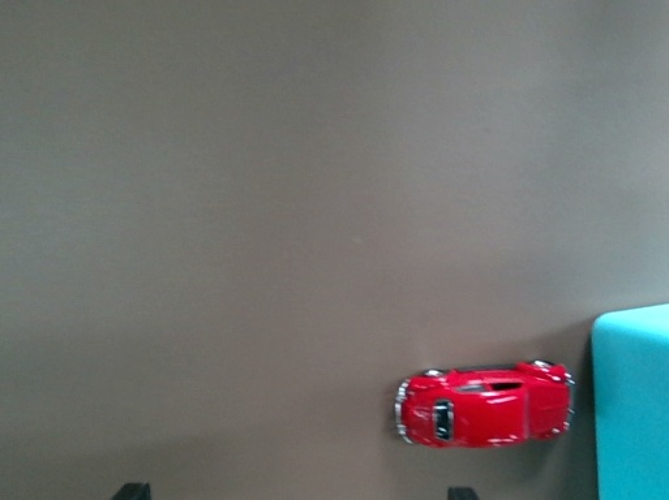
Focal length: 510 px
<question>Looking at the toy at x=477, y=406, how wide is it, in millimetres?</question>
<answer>37 millimetres.</answer>
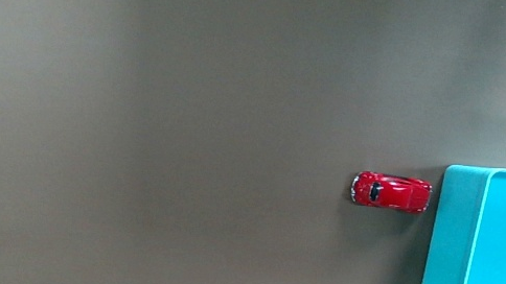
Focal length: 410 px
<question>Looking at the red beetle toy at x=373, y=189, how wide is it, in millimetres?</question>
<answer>39 millimetres.</answer>
